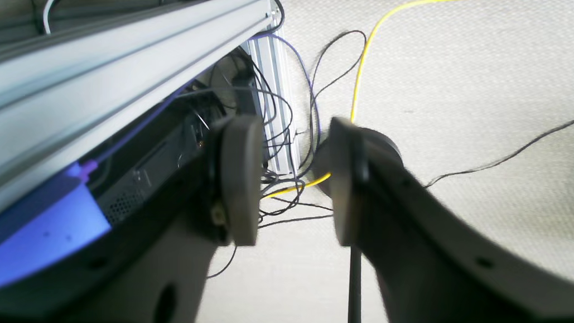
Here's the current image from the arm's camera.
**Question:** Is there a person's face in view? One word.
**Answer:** No

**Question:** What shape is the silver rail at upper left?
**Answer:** Long and straight

**Question:** Estimate the camera's range to the spot at column 562, row 26. Use centimeters.
**Answer:** 53.6 cm

**Question:** the depth at the metal frame rail at column 104, row 59? Use centimeters.
**Answer:** 21.6 cm

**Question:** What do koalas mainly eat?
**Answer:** Eucalyptus leaves

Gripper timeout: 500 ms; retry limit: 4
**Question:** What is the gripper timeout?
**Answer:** The gripper timeout is 500 ms.

**Question:** Which is at a greater distance from the camera, the spot at column 271, row 252 or the spot at column 304, row 120?
**Answer:** the spot at column 271, row 252

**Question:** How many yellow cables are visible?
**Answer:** There is one yellow cable.

